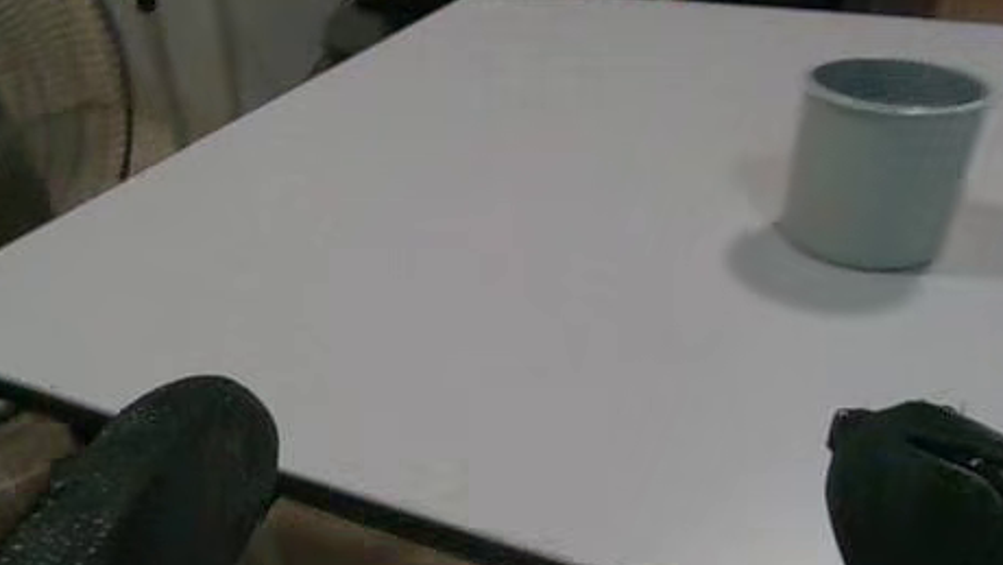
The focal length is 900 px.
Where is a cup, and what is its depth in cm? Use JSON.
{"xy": [888, 134], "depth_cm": 36.5}
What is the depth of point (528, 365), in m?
0.362
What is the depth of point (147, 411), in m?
0.084
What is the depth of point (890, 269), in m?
0.402
